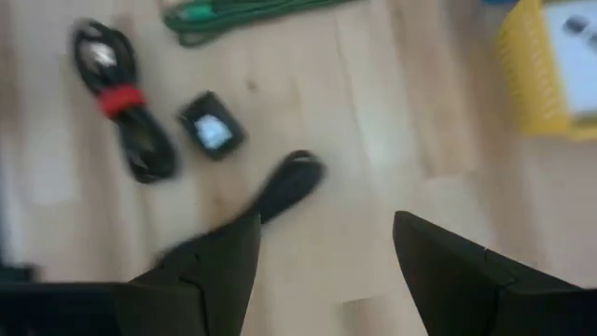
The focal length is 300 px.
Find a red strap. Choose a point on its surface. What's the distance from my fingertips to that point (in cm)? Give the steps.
Where the fingertips would meet: at (328, 221), depth ≈ 10.9 cm
Red strap: at (121, 97), depth ≈ 20.7 cm
Ahead = object depth − fingertip depth = 20.7 − 10.9 = 9.8 cm
Right of the fingertips ≈ -13.3 cm
Down from the fingertips ≈ -6.9 cm
Straight-line distance = √(ahead² + right² + down²) = √(9.8² + (-13.3)² + (-6.9)²) = 17.9 cm
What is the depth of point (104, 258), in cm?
22.3
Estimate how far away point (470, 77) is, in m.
0.250
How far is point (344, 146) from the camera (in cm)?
23.9
